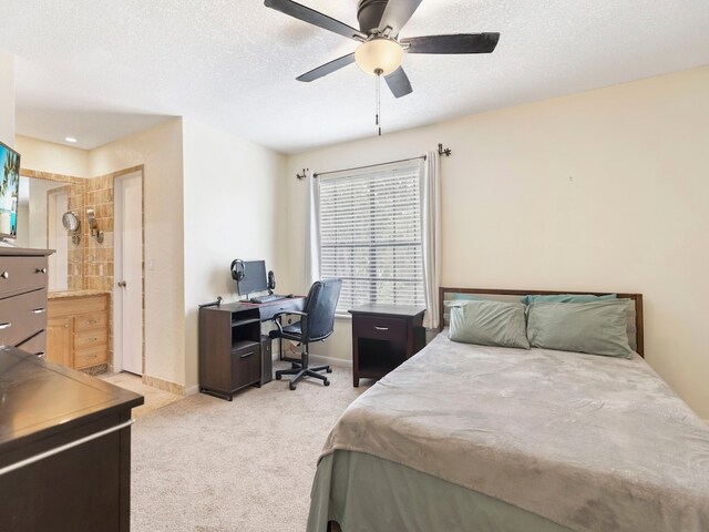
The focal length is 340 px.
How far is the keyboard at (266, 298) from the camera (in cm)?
368.6
